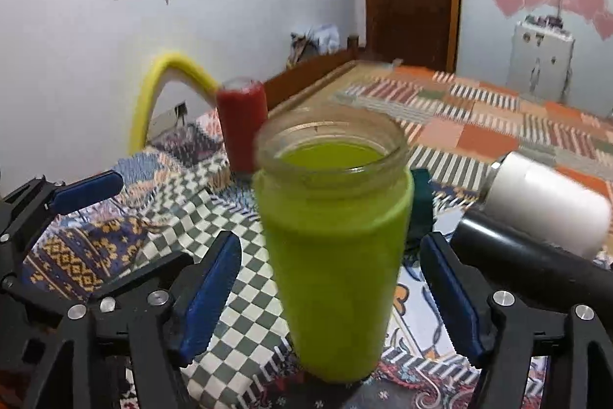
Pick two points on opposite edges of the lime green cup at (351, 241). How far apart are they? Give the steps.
Actual size: about 5.0 cm
Opposite edges: (269, 254), (405, 233)
Apparent size = sqrt((405 - 269)^2 + (254 - 233)^2) = 138 px
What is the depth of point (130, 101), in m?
1.059
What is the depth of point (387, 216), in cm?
9.4
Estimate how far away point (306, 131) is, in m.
0.106
